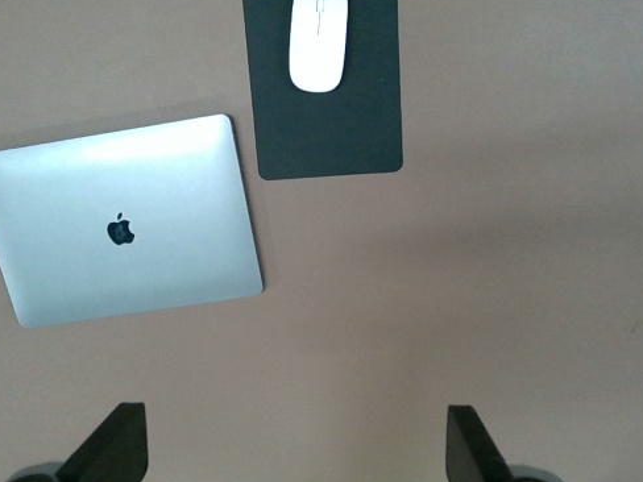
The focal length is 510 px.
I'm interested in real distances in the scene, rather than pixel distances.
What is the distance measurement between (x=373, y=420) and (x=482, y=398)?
14.4 centimetres

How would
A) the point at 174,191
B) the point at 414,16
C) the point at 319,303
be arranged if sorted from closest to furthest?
1. the point at 414,16
2. the point at 174,191
3. the point at 319,303

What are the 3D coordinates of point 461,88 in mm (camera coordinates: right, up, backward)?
(155, 168, -561)

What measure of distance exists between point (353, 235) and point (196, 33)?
0.927 feet

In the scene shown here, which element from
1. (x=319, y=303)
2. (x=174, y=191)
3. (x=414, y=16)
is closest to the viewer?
(x=414, y=16)

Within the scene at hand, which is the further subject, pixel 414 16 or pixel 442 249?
pixel 442 249

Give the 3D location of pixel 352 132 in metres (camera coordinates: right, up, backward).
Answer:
(0.035, 0.122, -0.574)

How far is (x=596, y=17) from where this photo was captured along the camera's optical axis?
1.780 ft

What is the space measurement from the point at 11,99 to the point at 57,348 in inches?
11.90

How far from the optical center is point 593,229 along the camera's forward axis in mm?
599

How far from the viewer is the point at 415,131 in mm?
573

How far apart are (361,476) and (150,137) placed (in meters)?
0.51

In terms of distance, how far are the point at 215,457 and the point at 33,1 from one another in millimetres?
585

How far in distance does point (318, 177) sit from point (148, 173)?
0.631ft

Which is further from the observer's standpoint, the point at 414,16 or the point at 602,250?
the point at 602,250

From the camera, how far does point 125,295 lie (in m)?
0.62

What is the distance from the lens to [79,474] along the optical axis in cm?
11.5

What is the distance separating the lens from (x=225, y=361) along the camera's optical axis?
0.65m

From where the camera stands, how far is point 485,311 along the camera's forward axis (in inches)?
24.60

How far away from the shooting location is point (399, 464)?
2.228 ft

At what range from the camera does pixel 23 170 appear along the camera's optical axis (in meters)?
0.58

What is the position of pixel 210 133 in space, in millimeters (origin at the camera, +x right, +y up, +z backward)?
(-123, 119, -567)

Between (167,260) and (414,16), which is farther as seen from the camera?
(167,260)
